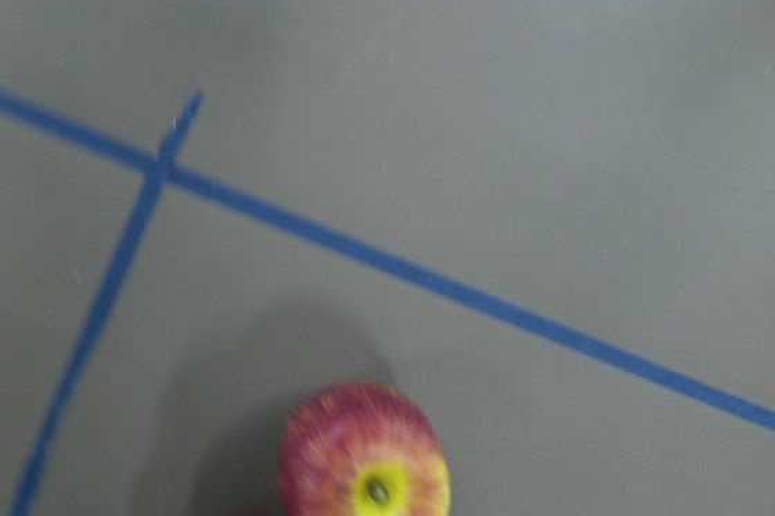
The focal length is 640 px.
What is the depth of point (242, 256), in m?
0.294
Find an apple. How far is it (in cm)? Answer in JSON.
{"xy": [361, 454], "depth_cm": 23.8}
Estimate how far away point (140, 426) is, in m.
0.282
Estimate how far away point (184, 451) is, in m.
0.284
